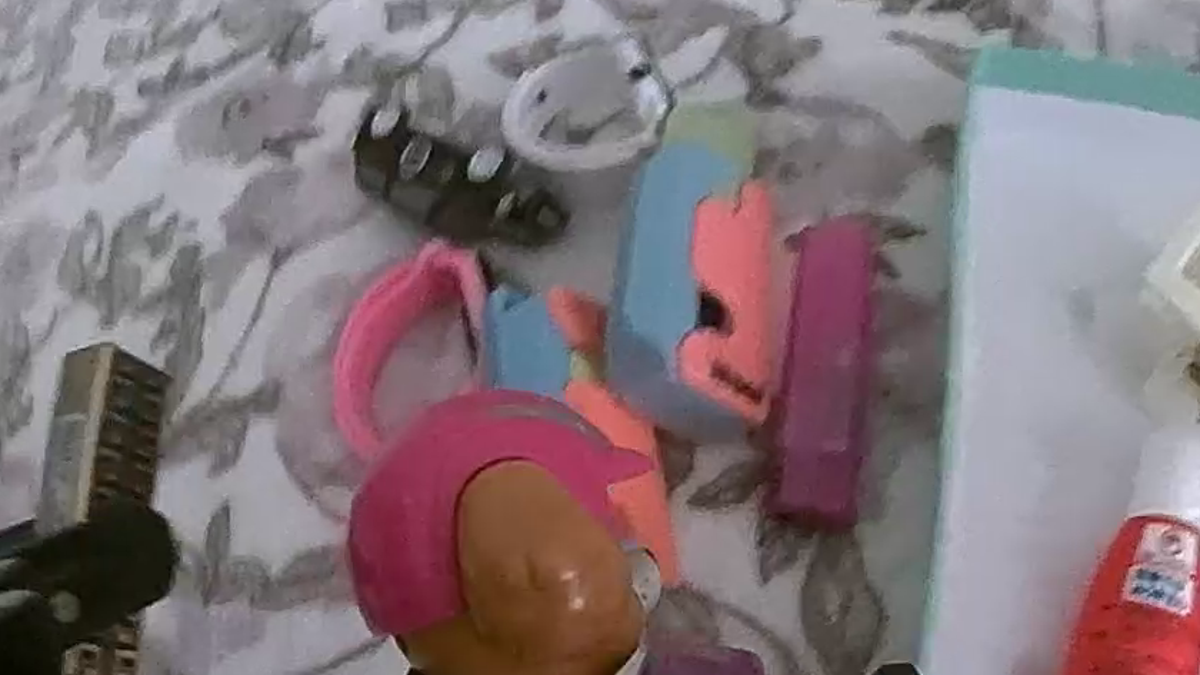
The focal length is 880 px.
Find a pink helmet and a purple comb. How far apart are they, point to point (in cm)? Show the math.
Pink helmet: at (403, 509), depth ≈ 9.7 cm
Purple comb: at (832, 309), depth ≈ 20.5 cm
Difference in the image plane ≈ 8.1 cm
Depth difference = 20.5 - 9.7 = 10.8 cm
Total distance = √(difference in the image plane² + depth difference²) = √(8.1² + 10.8²) = 13.5 cm
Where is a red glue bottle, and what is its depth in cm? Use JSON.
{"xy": [1140, 638], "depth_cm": 14.3}
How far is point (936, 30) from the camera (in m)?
0.26
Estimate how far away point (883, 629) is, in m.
0.18
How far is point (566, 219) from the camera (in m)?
0.24
